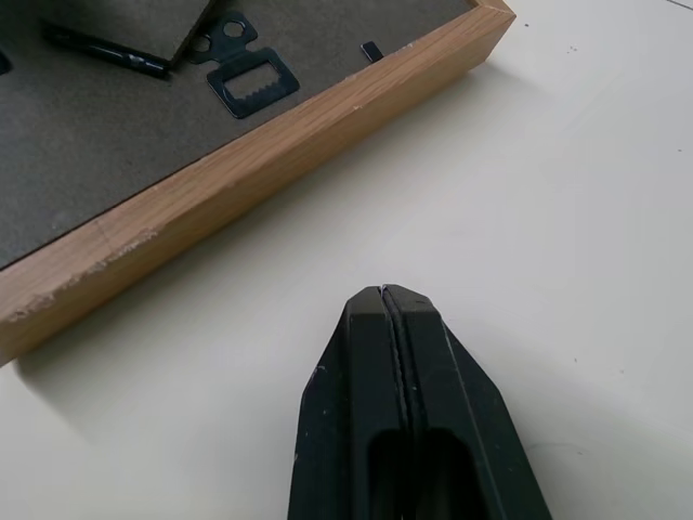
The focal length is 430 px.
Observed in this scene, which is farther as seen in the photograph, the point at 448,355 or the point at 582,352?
the point at 582,352

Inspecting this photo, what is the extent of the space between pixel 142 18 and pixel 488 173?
0.10m

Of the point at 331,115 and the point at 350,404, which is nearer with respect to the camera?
the point at 350,404

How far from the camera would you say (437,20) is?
12.8 centimetres

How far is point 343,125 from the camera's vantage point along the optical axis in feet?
0.37

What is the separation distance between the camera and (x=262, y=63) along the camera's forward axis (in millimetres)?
113

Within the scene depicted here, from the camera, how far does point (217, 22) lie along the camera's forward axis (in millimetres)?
116

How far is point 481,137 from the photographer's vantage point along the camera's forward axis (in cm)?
13.8

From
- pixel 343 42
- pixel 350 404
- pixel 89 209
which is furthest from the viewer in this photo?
pixel 343 42

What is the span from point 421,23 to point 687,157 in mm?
94

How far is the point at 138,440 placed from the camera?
0.09 meters

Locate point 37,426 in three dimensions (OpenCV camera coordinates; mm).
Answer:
(-65, 36, 91)

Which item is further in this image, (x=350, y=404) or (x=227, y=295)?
(x=227, y=295)

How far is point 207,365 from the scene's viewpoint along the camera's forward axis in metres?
0.10

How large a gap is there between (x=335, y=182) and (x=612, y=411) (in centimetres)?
9.0

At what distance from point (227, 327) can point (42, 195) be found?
4.8 cm

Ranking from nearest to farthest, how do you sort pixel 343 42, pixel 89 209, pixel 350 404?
pixel 350 404
pixel 89 209
pixel 343 42

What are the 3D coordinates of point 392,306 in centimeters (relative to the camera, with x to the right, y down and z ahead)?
(1.0, 0.9, 8.0)

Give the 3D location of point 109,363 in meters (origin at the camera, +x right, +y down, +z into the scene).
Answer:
(-0.052, 0.024, 0.096)

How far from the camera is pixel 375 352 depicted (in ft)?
0.22

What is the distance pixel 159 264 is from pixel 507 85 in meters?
0.13

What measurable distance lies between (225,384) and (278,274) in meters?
0.03

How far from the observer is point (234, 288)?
107 millimetres
